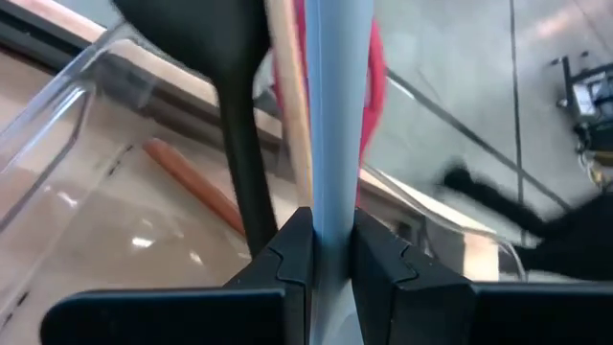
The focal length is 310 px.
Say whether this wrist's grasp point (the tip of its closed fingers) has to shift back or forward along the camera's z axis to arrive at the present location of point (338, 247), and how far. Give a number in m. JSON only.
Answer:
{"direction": "back", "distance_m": 0.020}

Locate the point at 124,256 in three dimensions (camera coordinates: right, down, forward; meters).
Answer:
(-0.102, 0.047, 0.175)

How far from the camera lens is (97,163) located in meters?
0.177

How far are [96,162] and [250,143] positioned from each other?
10.5cm

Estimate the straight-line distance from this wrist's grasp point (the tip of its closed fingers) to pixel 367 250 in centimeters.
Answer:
3.0

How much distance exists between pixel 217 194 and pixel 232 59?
0.109m

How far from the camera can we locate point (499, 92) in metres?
2.514

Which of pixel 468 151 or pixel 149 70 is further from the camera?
pixel 468 151

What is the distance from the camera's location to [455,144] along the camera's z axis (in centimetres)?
199.3

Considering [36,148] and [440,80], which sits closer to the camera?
[36,148]

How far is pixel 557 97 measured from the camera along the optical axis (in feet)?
10.517

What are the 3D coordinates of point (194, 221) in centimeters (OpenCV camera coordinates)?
(-7.0, 3.2, 20.0)

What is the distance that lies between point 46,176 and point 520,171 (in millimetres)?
2882

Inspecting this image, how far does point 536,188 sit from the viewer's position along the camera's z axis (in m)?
2.492

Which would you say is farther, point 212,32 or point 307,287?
point 212,32

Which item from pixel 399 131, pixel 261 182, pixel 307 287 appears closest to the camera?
pixel 307 287

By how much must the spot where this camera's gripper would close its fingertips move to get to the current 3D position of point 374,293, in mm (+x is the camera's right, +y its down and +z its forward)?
(6, 11, -33)

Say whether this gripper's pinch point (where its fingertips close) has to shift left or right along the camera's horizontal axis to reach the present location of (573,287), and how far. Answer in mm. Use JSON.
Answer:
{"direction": "right", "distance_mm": 22}

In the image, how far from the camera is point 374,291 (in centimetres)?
7.6

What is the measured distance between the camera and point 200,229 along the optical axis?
0.659ft

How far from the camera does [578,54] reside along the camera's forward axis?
3.604m

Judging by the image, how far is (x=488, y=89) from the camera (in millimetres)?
2427

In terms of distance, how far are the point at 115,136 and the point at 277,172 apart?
108mm

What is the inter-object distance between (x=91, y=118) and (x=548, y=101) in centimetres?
387.3

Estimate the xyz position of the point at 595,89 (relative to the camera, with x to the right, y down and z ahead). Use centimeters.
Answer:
(296.4, -84.4, 316.9)

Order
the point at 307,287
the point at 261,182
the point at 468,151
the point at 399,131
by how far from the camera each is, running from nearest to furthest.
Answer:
1. the point at 307,287
2. the point at 261,182
3. the point at 399,131
4. the point at 468,151

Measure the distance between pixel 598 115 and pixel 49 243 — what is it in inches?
172.13
